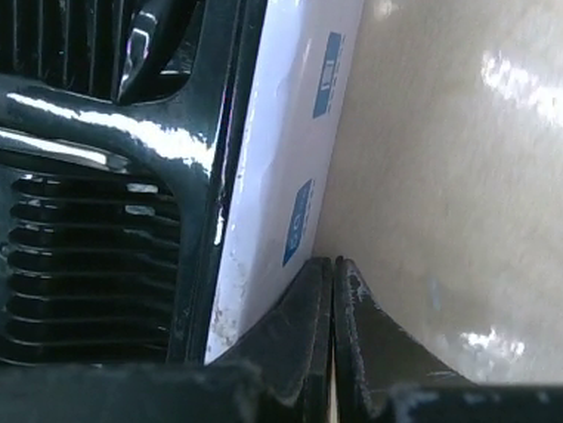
Q: I need to know which of point (482, 19) and point (244, 379) is farther from the camera.
A: Point (482, 19)
Q: More than 40 cm between the camera and point (454, 315)?
A: No
Q: distance point (65, 246) and point (562, 27)
A: 12 cm
Q: distance from camera to point (526, 73)?
A: 13 cm
Q: Point (164, 278) is how far from the camera?
A: 12 cm
